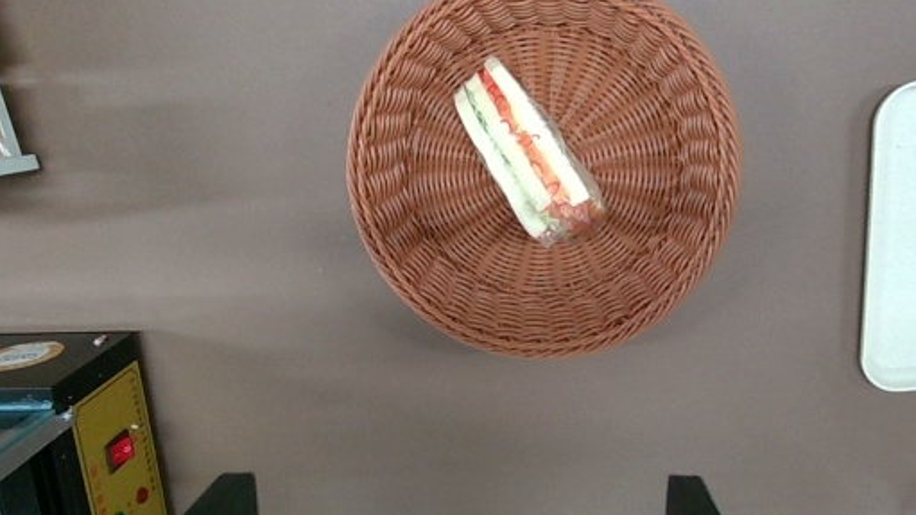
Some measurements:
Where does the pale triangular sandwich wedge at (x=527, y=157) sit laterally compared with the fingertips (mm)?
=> 20 mm to the right
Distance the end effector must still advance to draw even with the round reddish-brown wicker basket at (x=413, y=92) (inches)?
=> roughly 15.7 in
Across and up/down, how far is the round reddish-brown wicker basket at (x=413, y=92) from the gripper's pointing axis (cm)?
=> 6.8 cm to the left; 11.9 cm up
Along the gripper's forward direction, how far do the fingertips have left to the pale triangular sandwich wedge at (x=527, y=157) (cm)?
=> roughly 32.2 cm
